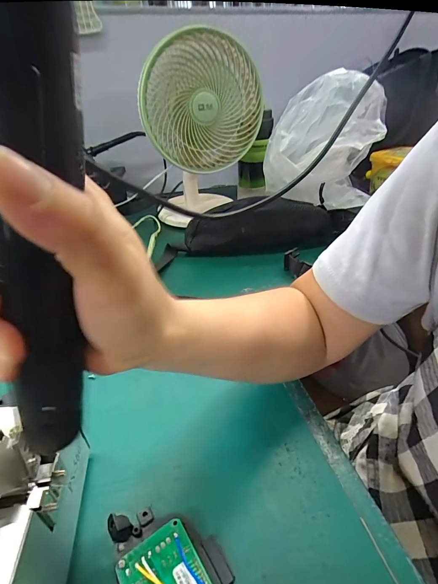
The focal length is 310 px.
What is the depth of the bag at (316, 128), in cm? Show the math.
Edges: (332, 70), (332, 209)
Actual size ≈ 27.3 cm
Size in pixels = 209 - 70 = 139 px
Distance = focal length · actual size / size in pixels = 310 · 27.3 / 139 = 60.9 cm
